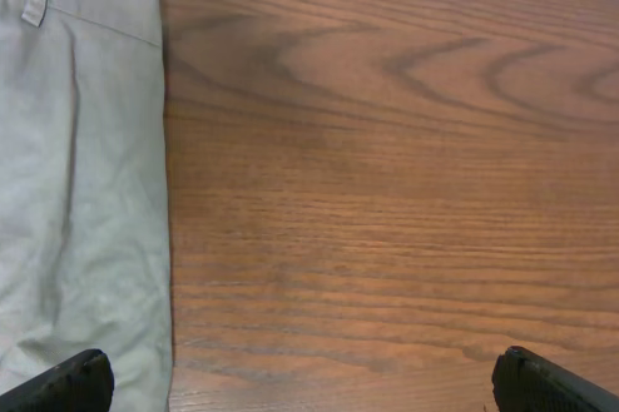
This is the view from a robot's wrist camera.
(1) Left/right offset of the grey fabric near (35,208) with respect to the end effector?
Solution: 16.1 cm left
